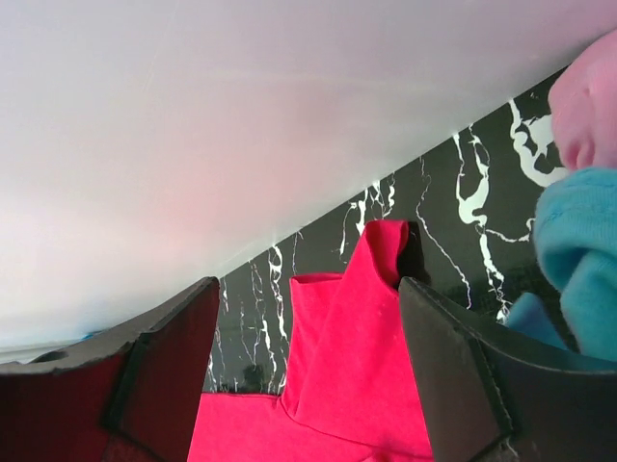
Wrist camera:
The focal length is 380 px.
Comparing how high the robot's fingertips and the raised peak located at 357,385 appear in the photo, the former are higher.
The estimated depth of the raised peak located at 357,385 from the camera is 26.4 centimeters.
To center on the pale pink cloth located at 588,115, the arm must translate right.
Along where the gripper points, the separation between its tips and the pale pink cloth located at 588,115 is 5.0 centimeters.
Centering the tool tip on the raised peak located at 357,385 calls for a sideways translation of 3.3 centimeters to the right.
